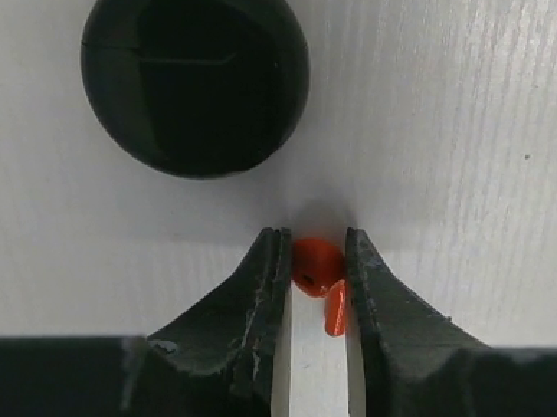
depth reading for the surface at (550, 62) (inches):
4.8
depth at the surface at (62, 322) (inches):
6.8
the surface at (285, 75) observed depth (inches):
4.5
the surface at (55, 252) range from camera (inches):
6.4
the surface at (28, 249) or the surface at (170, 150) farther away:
surface at (28, 249)
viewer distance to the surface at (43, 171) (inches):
5.9
